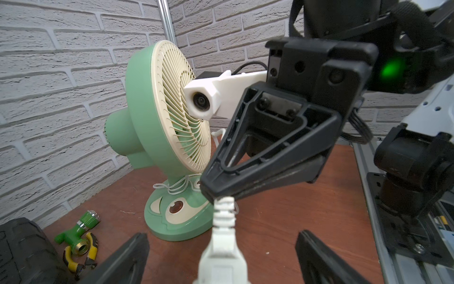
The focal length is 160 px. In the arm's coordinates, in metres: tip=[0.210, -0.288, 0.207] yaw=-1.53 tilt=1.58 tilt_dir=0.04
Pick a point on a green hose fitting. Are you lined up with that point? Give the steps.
Green hose fitting: pixel (89, 220)
Going straight down, the gripper lands at: (224, 234)
Offset right in the image ≈ -0.350 m
Offset up in the image ≈ 0.198 m
Image right, in the arm's axes = (cos(yaw), sin(yaw)) = (cos(-1.53), sin(-1.53)) = (0.041, -0.999)
Image up, in the arm's axes = (-sin(yaw), cos(yaw)) = (0.999, 0.041)
Move = offset right × image right + offset up × image up = -0.350 × (0.041, -0.999) + 0.198 × (0.999, 0.041) = (0.183, 0.358) m
Target = tip + move = (0.210, -0.288) + (0.183, 0.358) = (0.393, 0.070) m
Distance to move = √(0.183² + 0.358²) = 0.402 m
Lined up (within 0.02 m)? 0.402 ≥ 0.02, so no
